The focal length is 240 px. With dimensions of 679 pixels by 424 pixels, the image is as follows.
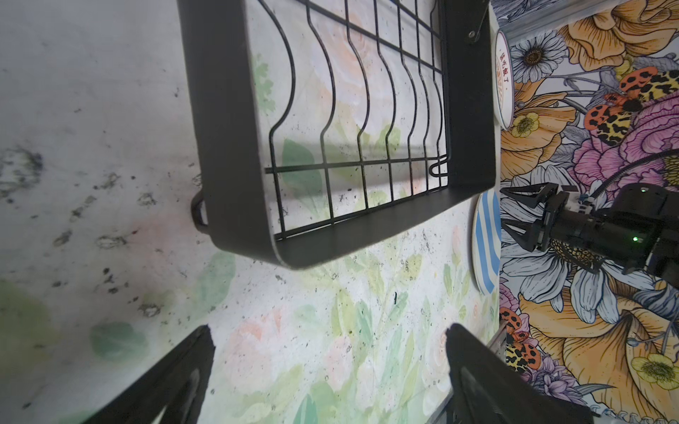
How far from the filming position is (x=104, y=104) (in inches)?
3.75

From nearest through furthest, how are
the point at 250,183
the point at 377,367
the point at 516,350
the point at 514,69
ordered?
1. the point at 250,183
2. the point at 377,367
3. the point at 516,350
4. the point at 514,69

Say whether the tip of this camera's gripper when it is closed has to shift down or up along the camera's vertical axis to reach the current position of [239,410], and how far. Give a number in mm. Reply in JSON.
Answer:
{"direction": "down", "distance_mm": 57}

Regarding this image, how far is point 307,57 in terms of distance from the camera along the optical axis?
16.1cm

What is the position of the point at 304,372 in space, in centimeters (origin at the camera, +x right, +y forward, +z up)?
(-1.8, 16.5, -10.9)

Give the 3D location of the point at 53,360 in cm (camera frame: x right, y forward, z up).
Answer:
(-10.0, 8.6, -5.3)

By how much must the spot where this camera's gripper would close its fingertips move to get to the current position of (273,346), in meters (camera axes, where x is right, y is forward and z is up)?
(-0.035, 0.054, -0.032)

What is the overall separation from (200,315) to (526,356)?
2.617 feet

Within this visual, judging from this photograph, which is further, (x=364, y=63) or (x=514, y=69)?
(x=514, y=69)

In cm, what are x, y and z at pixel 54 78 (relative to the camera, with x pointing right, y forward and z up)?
(-10.0, 8.6, 4.2)

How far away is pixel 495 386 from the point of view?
0.071 meters

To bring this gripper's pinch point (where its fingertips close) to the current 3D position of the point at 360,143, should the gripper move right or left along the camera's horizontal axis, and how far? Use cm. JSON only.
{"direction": "right", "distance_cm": 2.6}

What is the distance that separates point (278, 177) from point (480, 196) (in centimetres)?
43.7

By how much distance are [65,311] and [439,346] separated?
37.0 centimetres

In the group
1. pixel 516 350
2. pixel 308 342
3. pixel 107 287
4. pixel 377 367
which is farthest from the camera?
pixel 516 350

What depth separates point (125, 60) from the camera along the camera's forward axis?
100mm

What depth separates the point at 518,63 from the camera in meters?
0.649

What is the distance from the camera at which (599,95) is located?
1.764 ft

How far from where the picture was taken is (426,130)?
0.295 metres

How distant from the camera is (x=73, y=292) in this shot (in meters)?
0.089

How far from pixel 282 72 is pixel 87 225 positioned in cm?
12.0

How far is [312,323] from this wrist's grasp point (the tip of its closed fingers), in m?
0.082

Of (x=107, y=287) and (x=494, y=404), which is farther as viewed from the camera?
(x=107, y=287)

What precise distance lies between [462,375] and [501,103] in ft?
2.190

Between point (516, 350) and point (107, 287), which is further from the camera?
point (516, 350)

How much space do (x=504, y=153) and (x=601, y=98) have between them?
20.1 centimetres

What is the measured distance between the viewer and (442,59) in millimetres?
275
